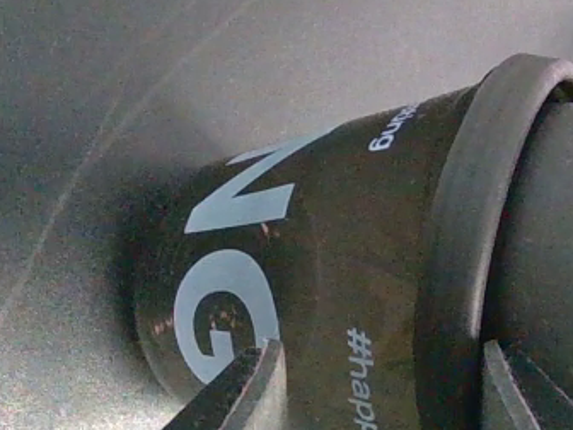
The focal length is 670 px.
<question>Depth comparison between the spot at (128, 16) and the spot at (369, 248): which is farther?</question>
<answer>spot at (128, 16)</answer>
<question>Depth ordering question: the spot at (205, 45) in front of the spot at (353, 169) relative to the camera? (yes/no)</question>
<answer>no</answer>
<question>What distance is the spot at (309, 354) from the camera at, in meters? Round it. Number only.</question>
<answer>0.12</answer>
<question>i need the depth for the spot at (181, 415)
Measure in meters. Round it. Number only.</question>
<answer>0.07</answer>
